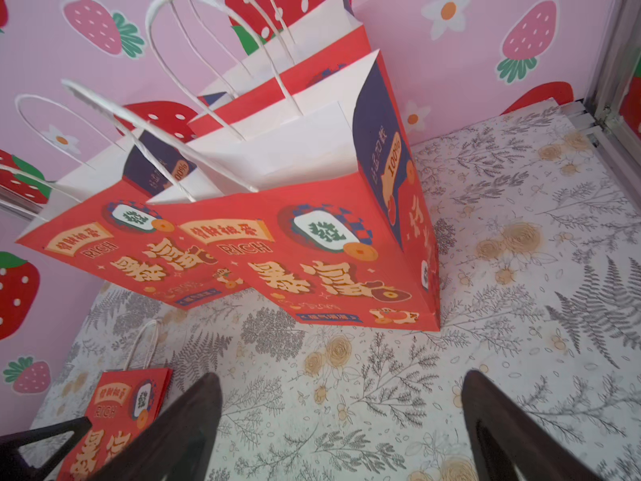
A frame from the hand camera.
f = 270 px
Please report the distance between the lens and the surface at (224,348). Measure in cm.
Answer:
48.1cm.
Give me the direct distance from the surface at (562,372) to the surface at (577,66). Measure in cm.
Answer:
39.8cm.
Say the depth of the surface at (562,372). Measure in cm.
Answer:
25.6cm.
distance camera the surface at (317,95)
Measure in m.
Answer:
0.212m.
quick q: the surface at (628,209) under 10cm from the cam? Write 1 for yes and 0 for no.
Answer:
0
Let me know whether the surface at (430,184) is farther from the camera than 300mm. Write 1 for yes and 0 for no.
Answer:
1
